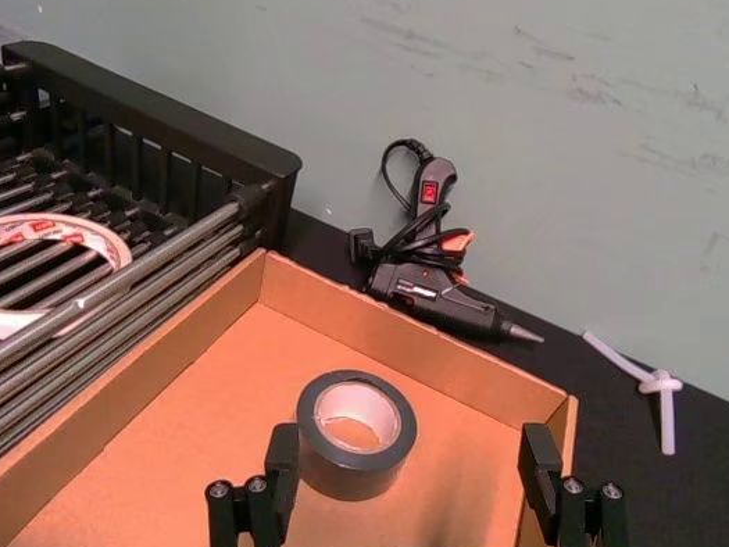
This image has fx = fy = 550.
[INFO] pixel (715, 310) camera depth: 35.0 centimetres
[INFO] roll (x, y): (356, 432)
